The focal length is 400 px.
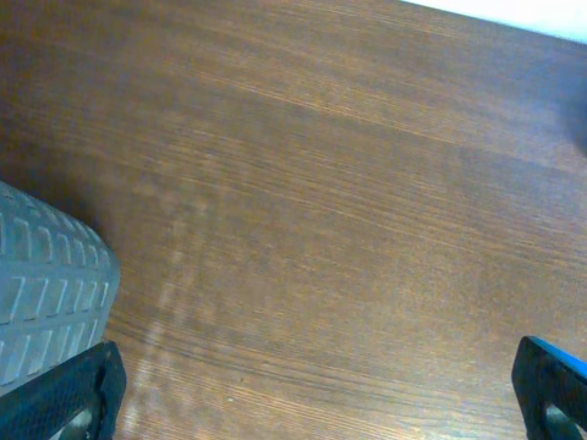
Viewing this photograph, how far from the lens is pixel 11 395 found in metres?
0.074

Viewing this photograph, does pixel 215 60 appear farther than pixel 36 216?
Yes

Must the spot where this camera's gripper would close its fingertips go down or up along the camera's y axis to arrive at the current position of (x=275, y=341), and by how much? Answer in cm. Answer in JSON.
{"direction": "down", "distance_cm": 8.0}

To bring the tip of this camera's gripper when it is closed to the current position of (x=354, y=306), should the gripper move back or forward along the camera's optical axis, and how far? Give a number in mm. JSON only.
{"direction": "forward", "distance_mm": 281}

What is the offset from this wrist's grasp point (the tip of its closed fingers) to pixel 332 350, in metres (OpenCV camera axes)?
(0.031, 0.088, 0.274)

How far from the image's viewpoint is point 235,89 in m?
0.428

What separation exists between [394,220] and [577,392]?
0.327 metres

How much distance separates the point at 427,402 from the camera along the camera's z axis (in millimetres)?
354

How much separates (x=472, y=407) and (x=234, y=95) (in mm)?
387

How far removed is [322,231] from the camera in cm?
39.2

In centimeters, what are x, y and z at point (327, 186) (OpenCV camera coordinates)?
(3.5, -3.4, 40.0)

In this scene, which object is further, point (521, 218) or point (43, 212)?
point (521, 218)

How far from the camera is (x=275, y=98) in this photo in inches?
16.65

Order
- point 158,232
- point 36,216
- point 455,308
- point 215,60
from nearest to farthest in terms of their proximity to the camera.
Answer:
point 36,216, point 455,308, point 158,232, point 215,60

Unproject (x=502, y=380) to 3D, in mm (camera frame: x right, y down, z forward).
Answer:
(194, 149, 353)

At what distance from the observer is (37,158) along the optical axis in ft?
1.400

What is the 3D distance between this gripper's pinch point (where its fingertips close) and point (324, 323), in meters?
0.287

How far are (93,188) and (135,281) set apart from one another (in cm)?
10.6

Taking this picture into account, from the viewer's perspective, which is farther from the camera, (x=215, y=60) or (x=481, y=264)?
(x=215, y=60)

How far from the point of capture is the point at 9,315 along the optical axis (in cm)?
22.9

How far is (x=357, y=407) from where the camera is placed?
0.358 metres

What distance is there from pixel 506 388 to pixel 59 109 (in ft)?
1.735

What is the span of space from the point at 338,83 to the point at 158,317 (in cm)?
29.8

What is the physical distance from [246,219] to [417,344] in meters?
0.204

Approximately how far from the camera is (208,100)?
0.428 metres

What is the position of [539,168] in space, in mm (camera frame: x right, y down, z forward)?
(253, -54, 389)

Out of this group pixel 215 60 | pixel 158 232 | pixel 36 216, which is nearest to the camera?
pixel 36 216
